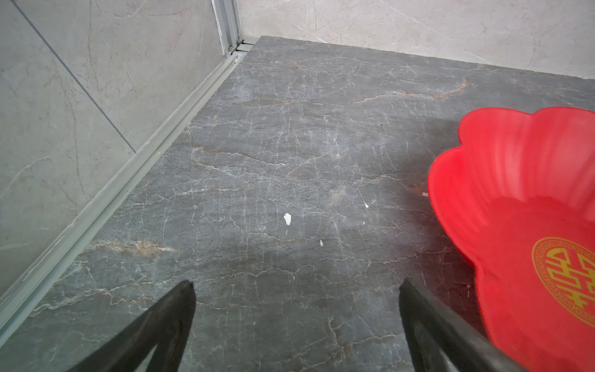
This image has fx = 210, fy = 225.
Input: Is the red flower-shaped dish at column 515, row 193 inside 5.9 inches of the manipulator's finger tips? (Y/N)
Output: N.
